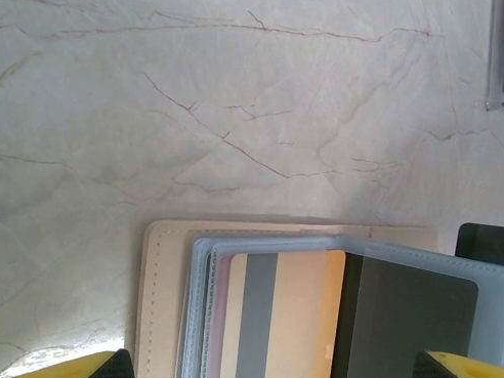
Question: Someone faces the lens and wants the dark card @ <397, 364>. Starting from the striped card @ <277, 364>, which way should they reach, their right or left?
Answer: Left

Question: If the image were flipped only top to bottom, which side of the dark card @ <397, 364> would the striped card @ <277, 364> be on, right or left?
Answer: Left

